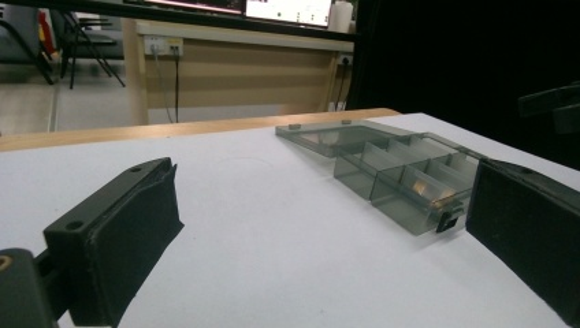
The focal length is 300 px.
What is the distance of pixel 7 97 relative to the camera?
225.8 centimetres

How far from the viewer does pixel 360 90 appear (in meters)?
1.354

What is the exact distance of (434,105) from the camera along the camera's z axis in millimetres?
1021

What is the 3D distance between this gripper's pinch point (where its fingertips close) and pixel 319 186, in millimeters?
238

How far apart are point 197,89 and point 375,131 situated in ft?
4.083

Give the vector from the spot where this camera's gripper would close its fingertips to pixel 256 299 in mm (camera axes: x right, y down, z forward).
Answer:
(-33, 90, 90)

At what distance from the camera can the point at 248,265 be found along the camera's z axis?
0.747 feet

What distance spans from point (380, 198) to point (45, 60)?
3851mm

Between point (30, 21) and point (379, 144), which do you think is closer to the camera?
point (379, 144)

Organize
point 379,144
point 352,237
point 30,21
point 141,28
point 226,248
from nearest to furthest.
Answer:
point 226,248, point 352,237, point 379,144, point 141,28, point 30,21

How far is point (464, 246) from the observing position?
0.284m

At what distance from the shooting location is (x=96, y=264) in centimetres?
5.7

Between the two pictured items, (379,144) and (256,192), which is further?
(379,144)

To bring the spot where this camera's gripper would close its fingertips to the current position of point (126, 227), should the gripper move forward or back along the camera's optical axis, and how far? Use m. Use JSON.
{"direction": "back", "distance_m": 0.046}

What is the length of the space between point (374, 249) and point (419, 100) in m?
0.955

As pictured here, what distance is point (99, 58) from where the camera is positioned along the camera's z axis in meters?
2.927

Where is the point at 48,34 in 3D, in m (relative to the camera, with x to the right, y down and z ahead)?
(-2.511, -1.347, 3.063)

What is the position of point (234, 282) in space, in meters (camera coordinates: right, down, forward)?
(-0.040, 0.085, 0.212)

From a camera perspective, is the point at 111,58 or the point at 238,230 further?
the point at 111,58

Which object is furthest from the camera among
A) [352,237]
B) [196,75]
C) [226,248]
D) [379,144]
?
[196,75]

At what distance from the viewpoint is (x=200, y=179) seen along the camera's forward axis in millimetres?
328

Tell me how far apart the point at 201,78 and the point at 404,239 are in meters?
1.464

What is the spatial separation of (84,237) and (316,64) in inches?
71.84

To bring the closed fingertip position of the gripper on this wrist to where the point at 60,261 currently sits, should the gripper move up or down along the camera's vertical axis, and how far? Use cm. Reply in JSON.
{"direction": "down", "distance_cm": 1.7}

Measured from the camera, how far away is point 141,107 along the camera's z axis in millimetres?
1504

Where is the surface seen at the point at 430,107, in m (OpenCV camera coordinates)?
(0.490, -0.200, 1.036)

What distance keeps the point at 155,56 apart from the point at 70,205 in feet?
4.363
